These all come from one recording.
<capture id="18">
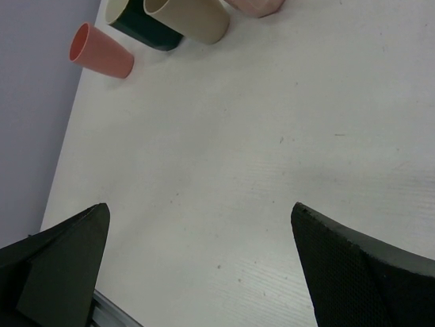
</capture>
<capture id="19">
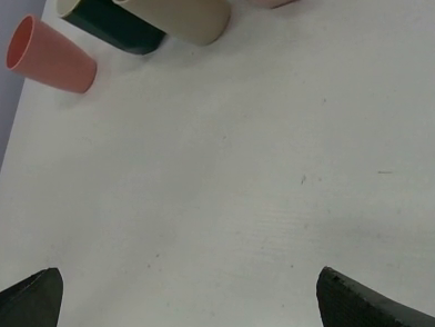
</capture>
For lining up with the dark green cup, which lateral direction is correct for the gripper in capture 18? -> left
